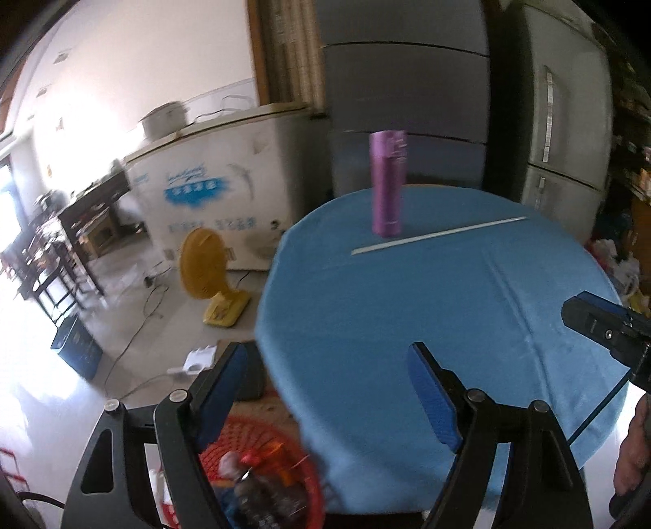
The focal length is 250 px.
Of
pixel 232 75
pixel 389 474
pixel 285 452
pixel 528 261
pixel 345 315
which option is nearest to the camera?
pixel 389 474

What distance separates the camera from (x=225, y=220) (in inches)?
47.43

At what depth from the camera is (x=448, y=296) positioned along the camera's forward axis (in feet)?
1.224

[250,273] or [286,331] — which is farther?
[250,273]

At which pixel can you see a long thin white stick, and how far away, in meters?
(440, 234), 0.517 meters

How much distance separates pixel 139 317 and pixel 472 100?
2.023 metres

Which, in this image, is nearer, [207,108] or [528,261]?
[528,261]

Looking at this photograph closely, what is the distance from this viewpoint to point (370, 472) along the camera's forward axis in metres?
0.202

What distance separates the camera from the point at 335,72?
0.637 metres

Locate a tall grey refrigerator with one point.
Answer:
[566,122]

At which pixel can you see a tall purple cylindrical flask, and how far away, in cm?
(389, 183), 45.2 cm

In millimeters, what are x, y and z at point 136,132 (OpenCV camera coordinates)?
(-1735, -1349, 1507)

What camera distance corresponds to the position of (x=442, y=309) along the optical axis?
0.356 meters

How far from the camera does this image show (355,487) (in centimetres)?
20.6

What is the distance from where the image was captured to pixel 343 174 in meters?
0.901

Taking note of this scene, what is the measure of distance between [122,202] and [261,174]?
2.355 meters

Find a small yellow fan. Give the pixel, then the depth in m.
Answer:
[212, 281], 1.100 m

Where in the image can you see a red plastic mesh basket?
(269, 460)

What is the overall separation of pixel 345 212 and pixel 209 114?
1354 millimetres

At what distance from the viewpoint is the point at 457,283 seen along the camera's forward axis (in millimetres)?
396

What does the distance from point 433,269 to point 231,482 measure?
0.510 m

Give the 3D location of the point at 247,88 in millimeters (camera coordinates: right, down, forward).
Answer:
(-519, -1275, 1254)

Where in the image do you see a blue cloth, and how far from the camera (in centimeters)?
[427,309], 35.9 centimeters
